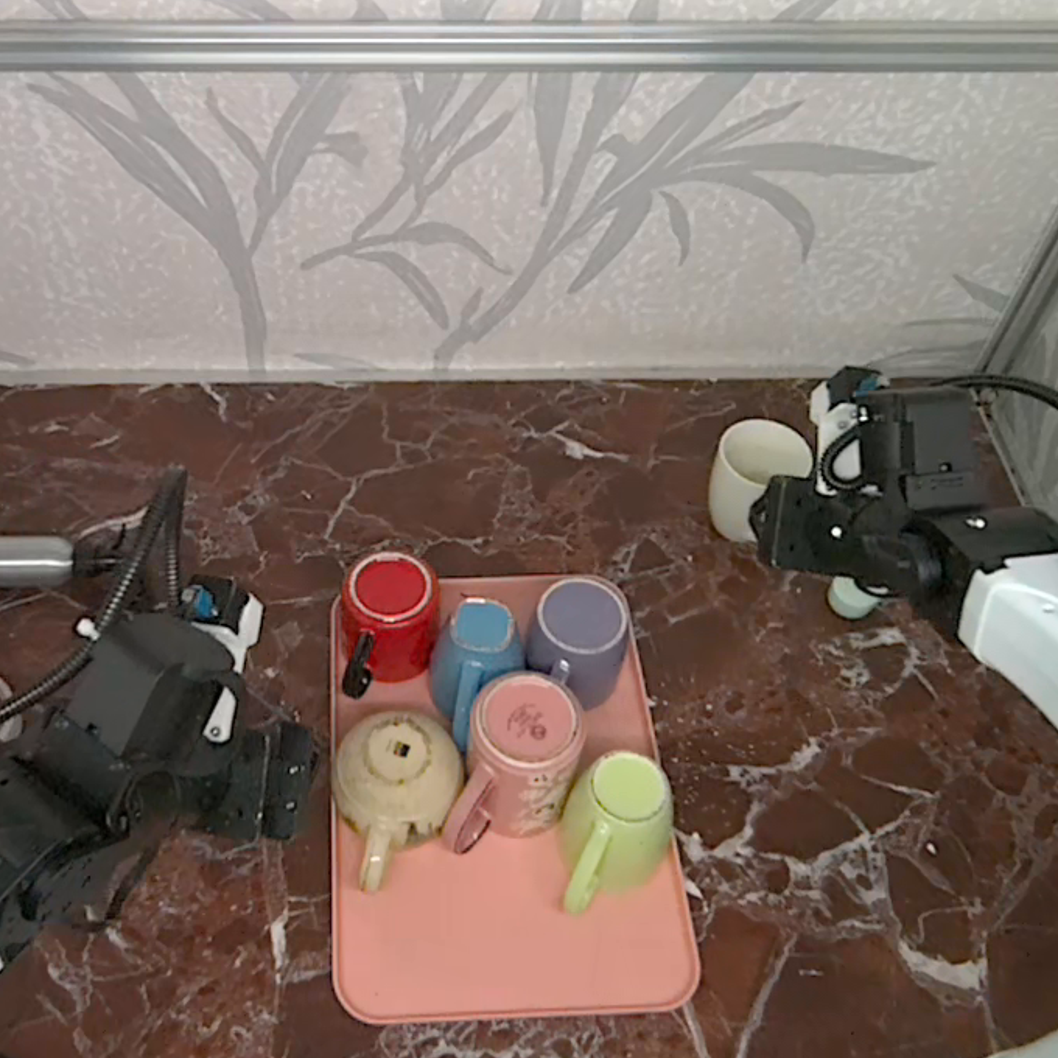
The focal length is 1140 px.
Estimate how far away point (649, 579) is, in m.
1.081
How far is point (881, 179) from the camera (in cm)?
110.4
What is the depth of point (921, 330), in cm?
124.7
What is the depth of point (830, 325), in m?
1.250
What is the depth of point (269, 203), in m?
1.117
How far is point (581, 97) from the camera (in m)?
1.035
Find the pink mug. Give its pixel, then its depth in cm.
(526, 721), 85.4 cm
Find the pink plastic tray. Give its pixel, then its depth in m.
(623, 722), 0.982 m
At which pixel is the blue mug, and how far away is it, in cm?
(479, 637), 91.0 cm
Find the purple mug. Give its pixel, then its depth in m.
(581, 621), 0.946 m
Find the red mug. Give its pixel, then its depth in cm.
(389, 595), 96.1 cm
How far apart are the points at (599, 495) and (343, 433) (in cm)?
27.3
